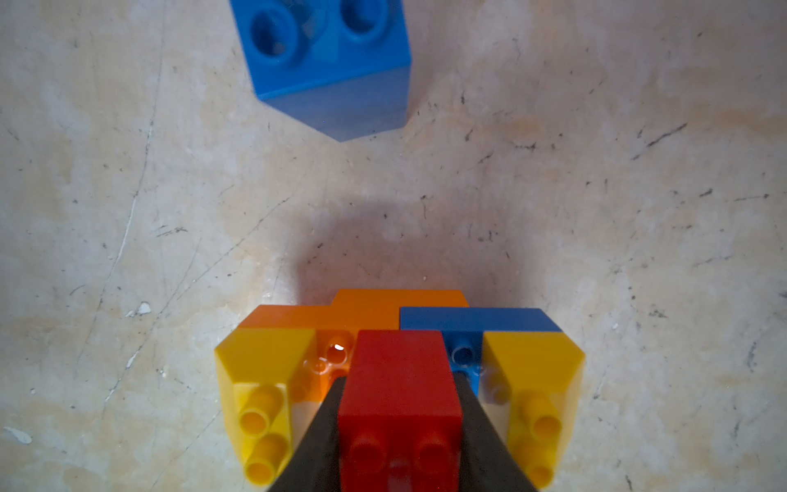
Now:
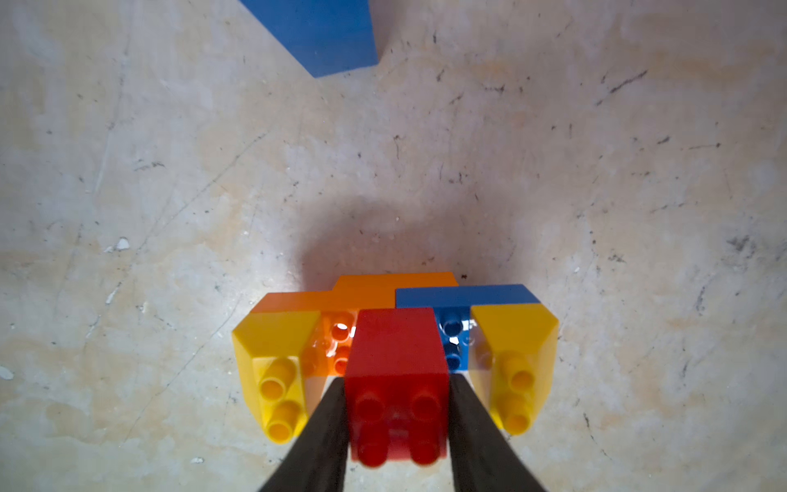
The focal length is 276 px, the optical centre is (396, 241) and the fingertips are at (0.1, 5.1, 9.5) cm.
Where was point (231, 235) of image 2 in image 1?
[253, 297]
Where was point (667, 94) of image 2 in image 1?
[708, 146]
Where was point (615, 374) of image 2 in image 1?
[659, 434]
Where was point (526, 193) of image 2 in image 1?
[560, 250]
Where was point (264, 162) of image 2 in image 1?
[288, 225]
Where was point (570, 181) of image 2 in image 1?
[606, 237]
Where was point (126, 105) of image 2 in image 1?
[150, 173]
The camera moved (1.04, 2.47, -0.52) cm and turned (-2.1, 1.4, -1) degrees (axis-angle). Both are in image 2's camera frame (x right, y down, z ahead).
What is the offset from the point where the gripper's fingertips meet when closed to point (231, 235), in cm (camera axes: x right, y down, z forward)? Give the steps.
Match in image 1: (253, 297)
Lens distortion: small, but non-square pixels can throw off triangulation
Depth by eye ≈ 15.2 cm
Right of the camera = (x - centre x) · depth / focal length = (231 - 396) · 15.2 / 276 = -9.1 cm
Down from the camera = (y - centre y) · depth / focal length = (235 - 241) · 15.2 / 276 = -0.3 cm
Offset = (right, down, depth) - fingertips = (-9.1, -0.3, 15.2) - (0.1, 5.1, 9.5) = (-9.2, -5.4, 5.7) cm
Between the fingers? no
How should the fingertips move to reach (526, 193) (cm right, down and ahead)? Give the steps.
Match in image 1: (560, 250)
Lens distortion: small, but non-square pixels can throw off triangulation
Depth by eye ≈ 15.0 cm
Right of the camera ≈ 7.1 cm
Down from the camera ≈ -2.4 cm
Offset = (right, down, depth) - fingertips = (7.1, -2.4, 15.0) - (0.1, 5.1, 9.5) = (7.0, -7.5, 5.5) cm
Between the fingers? no
